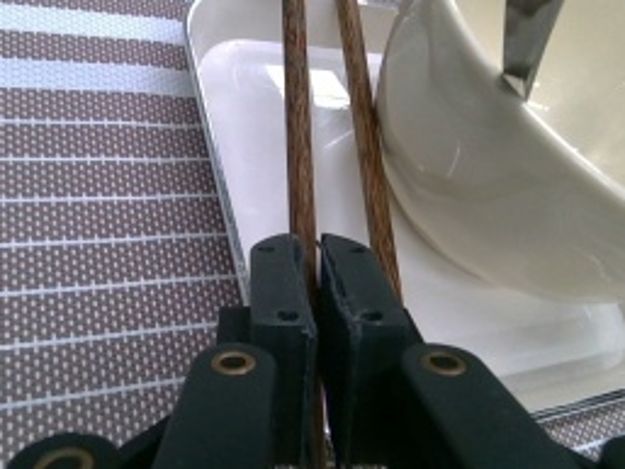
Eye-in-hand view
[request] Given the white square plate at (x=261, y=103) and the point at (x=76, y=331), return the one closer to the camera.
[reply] point at (x=76, y=331)
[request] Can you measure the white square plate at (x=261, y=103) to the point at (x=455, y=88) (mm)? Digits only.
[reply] 76
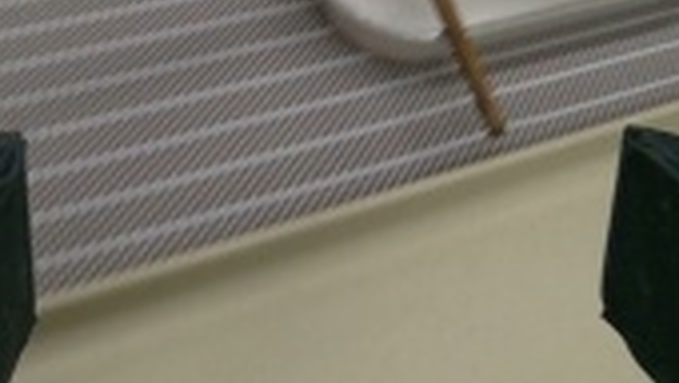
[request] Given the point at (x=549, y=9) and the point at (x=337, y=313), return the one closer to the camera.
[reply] point at (x=337, y=313)
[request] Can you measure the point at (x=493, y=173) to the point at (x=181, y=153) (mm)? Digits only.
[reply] 82
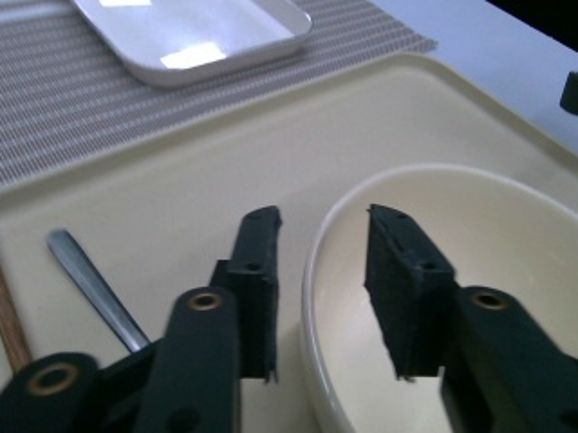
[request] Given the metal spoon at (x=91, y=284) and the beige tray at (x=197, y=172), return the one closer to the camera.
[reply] metal spoon
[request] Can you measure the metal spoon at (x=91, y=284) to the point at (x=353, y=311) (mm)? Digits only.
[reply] 109
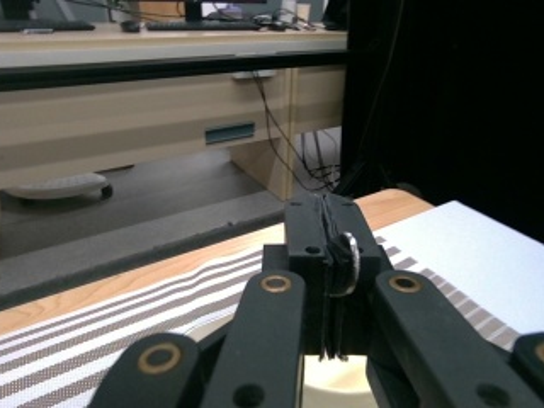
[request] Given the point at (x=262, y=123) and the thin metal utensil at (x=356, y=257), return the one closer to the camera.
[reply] thin metal utensil at (x=356, y=257)
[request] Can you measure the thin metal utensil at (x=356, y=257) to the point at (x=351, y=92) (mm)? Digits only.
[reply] 1301
